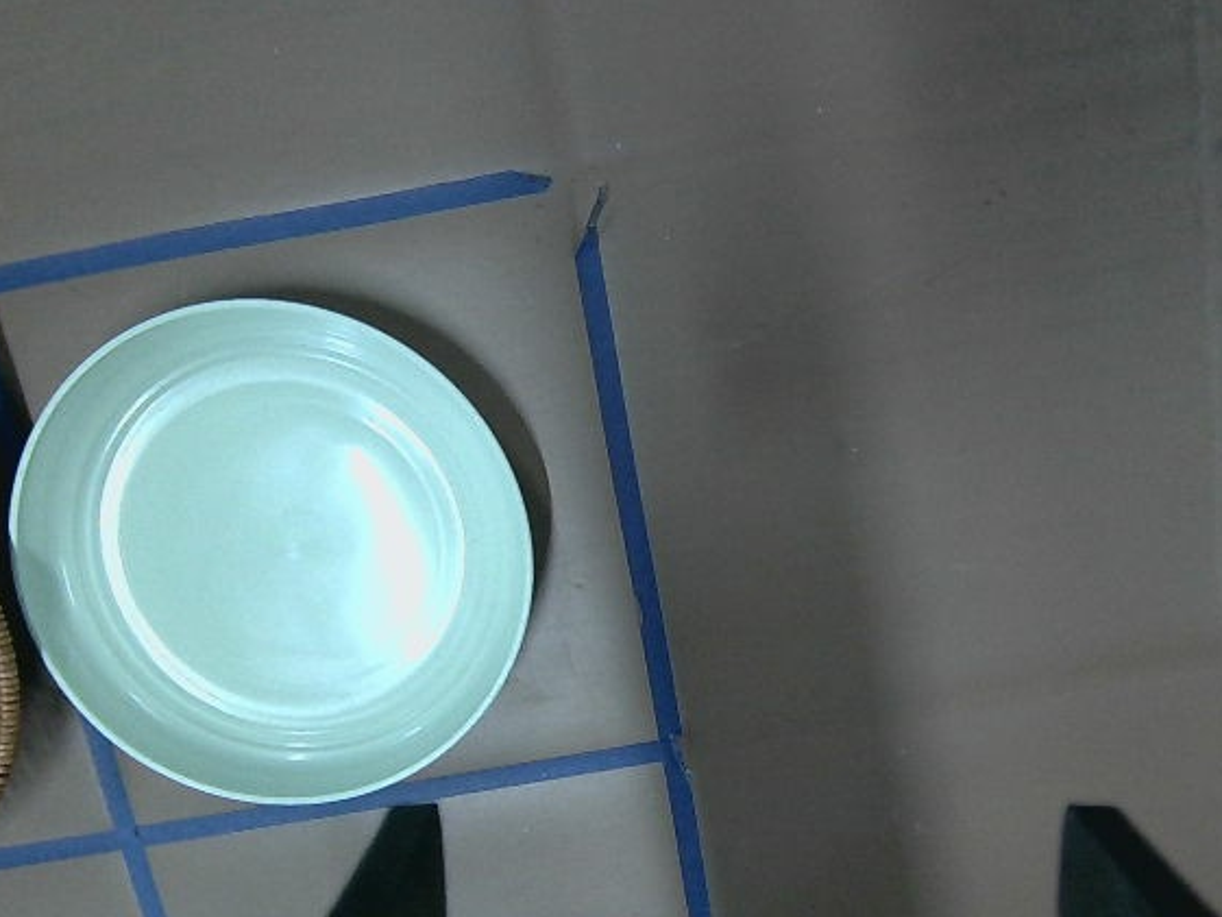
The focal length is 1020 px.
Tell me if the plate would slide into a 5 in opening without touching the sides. Nope
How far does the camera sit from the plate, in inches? 16.1 in
